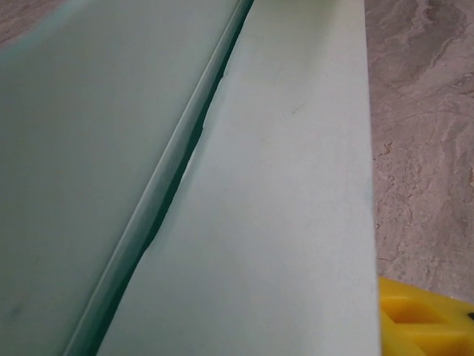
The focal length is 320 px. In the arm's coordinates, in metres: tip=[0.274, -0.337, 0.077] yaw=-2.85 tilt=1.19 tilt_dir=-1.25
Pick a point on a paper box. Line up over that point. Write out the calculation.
Paper box: pixel (284, 180)
Spot straight below the gripper: (228, 282)
Gap right in the image ≈ 0.016 m
Gap up in the image ≈ 0.010 m
Image right, in the arm's axes = (cos(yaw), sin(yaw)) = (cos(-2.85), sin(-2.85)) = (-0.958, -0.287)
Image up, in the arm's axes = (-sin(yaw), cos(yaw)) = (0.287, -0.958)
Move = gap right × image right + gap up × image up = 0.016 × (-0.958, -0.287) + 0.010 × (0.287, -0.958) = (-0.012, -0.014) m
Goal = tip + move = (0.274, -0.337) + (-0.012, -0.014) = (0.262, -0.351) m
Distance to move = √((-0.012)² + (-0.014)²) = 0.018 m
Lined up before moving (within 0.02 m)? 0.018 < 0.02, so yes
